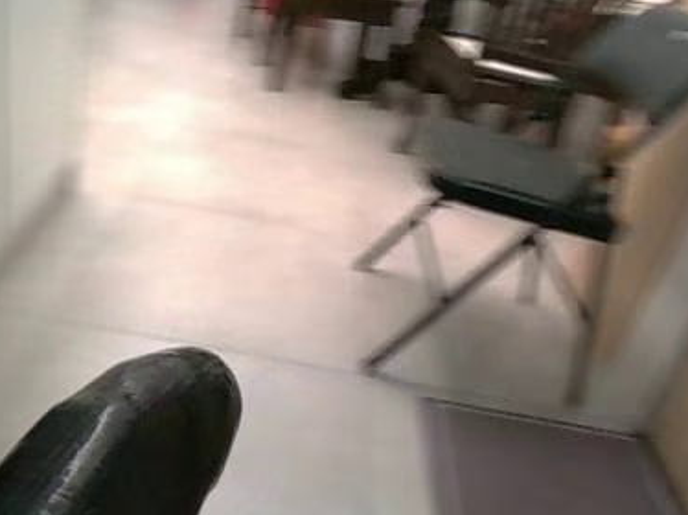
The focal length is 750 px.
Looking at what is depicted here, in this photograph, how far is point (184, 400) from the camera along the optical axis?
0.089m

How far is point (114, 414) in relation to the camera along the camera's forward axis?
0.253 feet

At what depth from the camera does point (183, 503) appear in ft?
0.293

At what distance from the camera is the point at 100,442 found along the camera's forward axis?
7.3 cm
